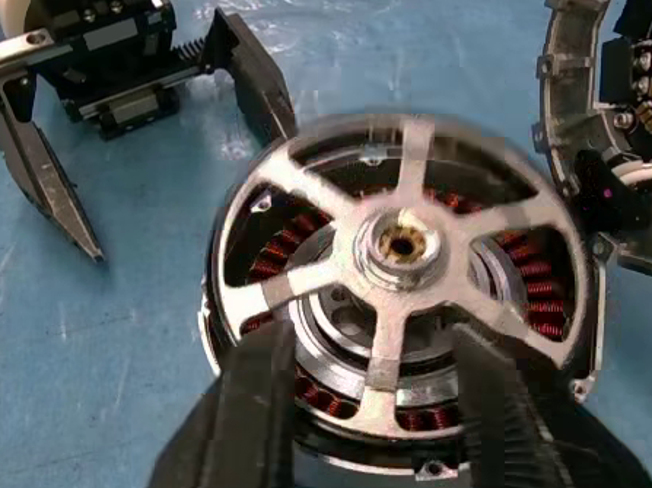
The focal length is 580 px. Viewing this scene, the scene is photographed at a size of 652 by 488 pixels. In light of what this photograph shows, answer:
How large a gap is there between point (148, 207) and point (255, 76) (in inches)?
2.55

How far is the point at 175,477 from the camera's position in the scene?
0.062 m

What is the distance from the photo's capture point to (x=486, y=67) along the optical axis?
0.884 ft

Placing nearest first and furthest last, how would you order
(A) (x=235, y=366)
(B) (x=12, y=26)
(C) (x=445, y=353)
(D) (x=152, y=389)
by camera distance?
1. (A) (x=235, y=366)
2. (C) (x=445, y=353)
3. (D) (x=152, y=389)
4. (B) (x=12, y=26)

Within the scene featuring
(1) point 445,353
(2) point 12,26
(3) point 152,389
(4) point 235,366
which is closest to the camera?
(4) point 235,366

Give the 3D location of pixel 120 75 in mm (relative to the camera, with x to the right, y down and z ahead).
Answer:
(-81, -66, 227)

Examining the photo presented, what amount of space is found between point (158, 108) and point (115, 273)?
7.9cm

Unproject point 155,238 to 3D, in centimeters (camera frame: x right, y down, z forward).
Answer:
(-6.3, -0.2, 21.1)

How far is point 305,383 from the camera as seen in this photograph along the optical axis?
108 mm

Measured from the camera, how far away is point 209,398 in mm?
74

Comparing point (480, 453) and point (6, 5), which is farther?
point (6, 5)

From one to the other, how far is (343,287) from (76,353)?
0.114m

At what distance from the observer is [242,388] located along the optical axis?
7.4cm

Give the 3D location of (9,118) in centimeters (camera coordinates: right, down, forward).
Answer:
(-10.9, -4.3, 19.5)

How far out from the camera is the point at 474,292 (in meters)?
0.106

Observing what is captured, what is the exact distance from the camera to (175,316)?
187 millimetres

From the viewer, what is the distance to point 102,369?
176 millimetres

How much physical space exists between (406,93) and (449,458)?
0.191 metres

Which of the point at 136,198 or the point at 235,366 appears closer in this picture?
the point at 235,366

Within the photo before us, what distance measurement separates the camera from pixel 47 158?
193mm

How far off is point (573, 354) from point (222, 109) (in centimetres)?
19.5

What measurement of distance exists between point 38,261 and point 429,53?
197 millimetres

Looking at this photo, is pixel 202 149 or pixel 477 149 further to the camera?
pixel 202 149
